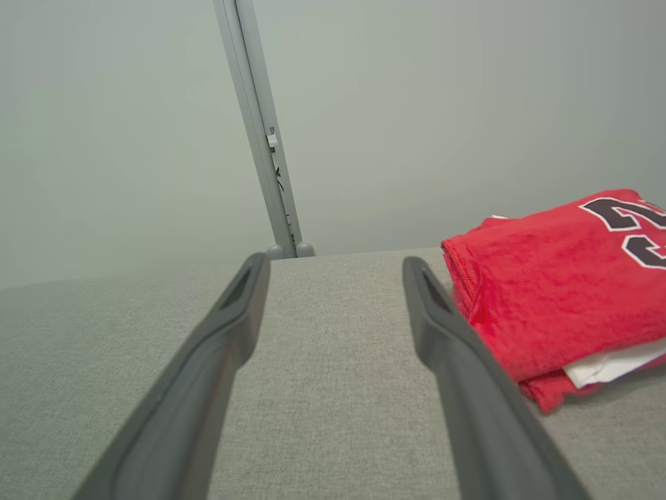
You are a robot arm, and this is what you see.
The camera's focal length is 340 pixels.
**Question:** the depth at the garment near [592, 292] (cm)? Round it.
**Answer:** 23 centimetres

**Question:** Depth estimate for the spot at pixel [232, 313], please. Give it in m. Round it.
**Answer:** 0.08 metres

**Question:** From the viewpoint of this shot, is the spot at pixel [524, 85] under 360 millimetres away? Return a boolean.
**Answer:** false

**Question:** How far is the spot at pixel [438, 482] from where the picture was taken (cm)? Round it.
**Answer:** 19 centimetres

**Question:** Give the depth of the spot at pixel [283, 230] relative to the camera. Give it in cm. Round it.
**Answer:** 80 centimetres

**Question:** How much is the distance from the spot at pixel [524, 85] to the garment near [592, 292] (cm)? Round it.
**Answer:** 51 centimetres

